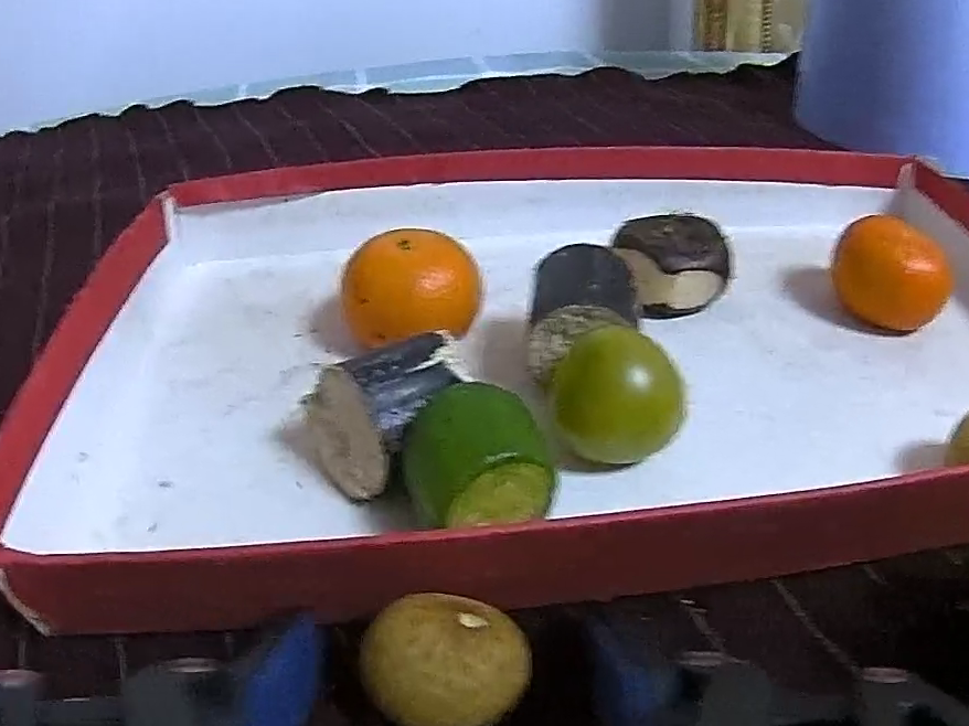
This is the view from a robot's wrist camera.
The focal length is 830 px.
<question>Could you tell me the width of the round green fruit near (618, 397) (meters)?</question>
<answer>0.033 m</answer>
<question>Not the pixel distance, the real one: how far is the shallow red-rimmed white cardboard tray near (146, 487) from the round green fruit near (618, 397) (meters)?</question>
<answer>0.125 m</answer>
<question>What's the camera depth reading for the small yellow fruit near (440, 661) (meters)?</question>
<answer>0.139 m</answer>
